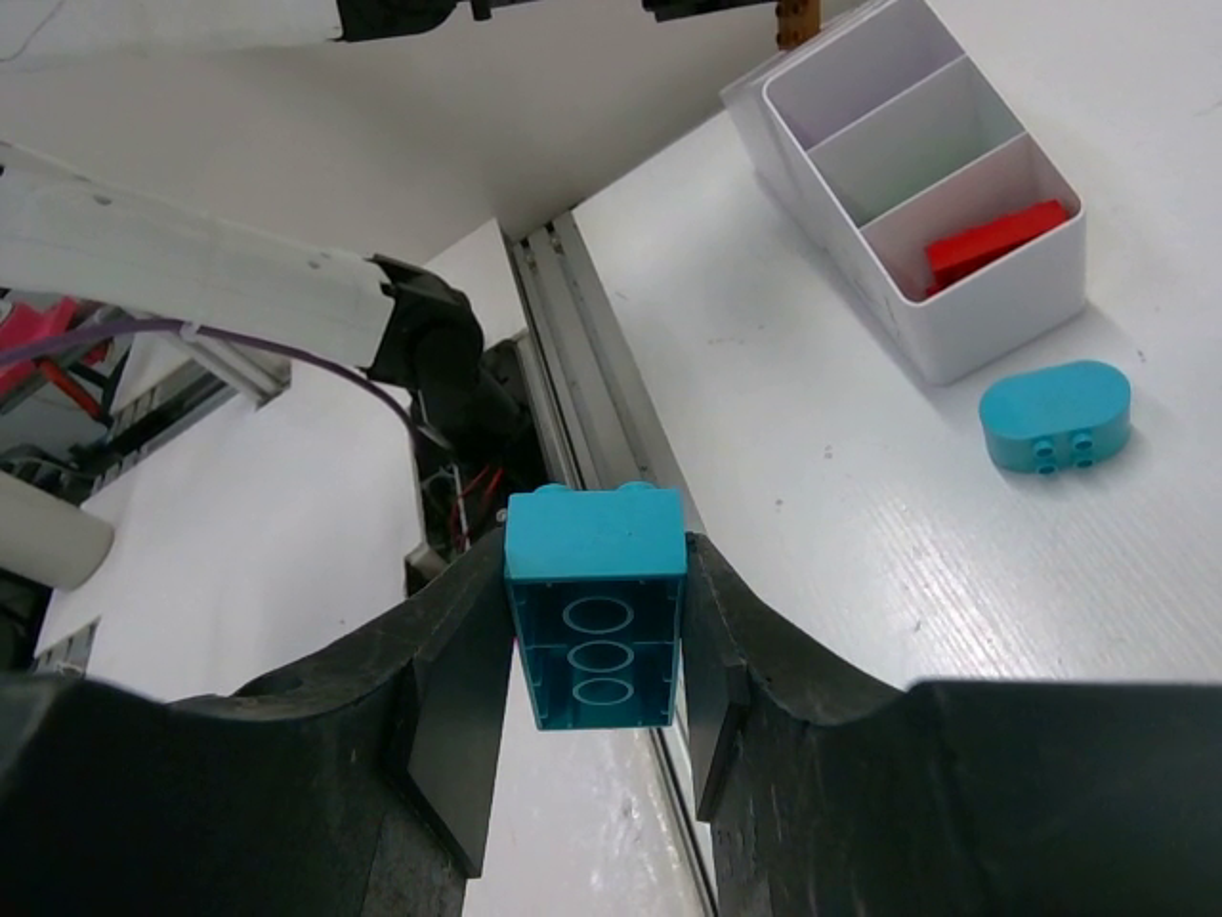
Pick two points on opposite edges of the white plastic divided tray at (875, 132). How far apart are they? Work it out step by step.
Actual size ≈ 20.1 cm
Edges: (808, 44), (1035, 334)
Size in pixels = √((1035 − 808)² + (334 − 44)²) = 368 px
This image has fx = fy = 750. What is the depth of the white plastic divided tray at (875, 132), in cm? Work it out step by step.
Distance = focal length × actual size / size in pixels = 750 × 20.1 / 368 = 41.0 cm
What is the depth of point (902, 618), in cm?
35.8
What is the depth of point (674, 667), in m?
0.15
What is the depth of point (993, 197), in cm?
37.6
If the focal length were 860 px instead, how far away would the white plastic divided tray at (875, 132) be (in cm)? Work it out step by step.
Distance = focal length × actual size / size in pixels = 860 × 20.1 / 368 = 47.0 cm
